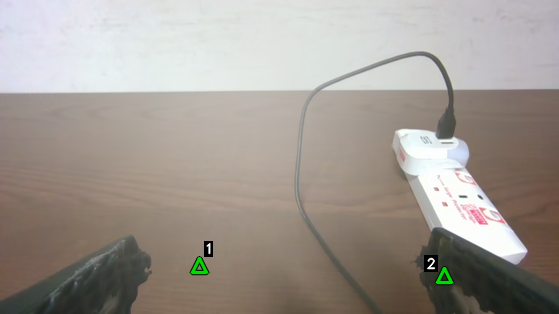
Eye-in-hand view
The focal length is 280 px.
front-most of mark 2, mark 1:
Mark 2
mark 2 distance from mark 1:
235 mm
